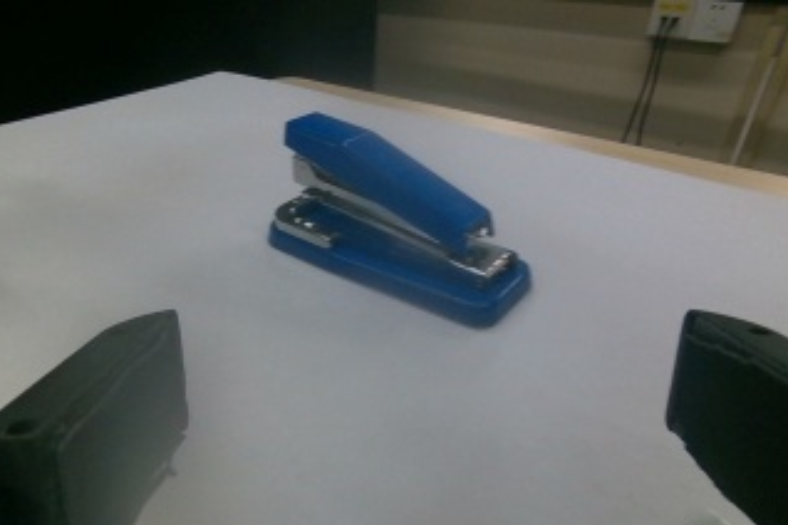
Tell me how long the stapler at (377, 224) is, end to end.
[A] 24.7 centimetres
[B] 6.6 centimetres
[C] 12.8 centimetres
C
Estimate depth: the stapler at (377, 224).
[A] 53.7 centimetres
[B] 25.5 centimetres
B
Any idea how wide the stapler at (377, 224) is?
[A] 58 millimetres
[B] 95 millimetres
A
